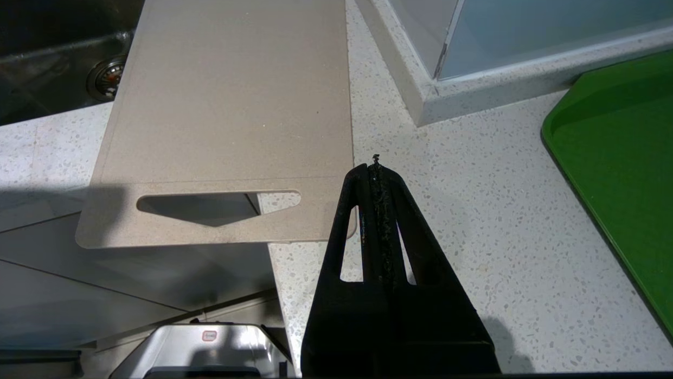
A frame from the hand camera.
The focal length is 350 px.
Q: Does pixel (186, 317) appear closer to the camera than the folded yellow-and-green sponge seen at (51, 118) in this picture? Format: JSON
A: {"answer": null}
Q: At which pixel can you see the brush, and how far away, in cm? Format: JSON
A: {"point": null, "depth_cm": null}
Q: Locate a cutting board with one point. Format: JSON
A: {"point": [229, 112]}
